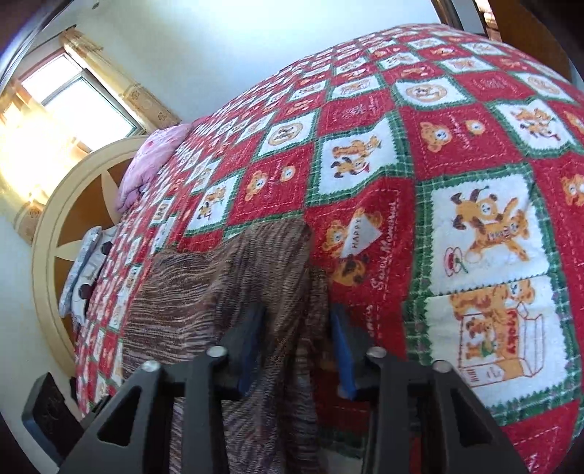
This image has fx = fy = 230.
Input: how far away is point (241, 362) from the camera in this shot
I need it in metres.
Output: Somewhere near 0.07 metres.
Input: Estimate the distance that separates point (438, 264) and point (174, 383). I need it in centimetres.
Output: Straight line: 13 centimetres.
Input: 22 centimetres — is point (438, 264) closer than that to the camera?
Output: yes
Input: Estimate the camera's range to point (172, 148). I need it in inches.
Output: Point (172, 148) sits about 39 inches away.
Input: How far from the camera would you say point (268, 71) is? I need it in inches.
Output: The camera is 54 inches from point (268, 71).
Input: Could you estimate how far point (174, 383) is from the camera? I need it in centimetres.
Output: About 6 centimetres.
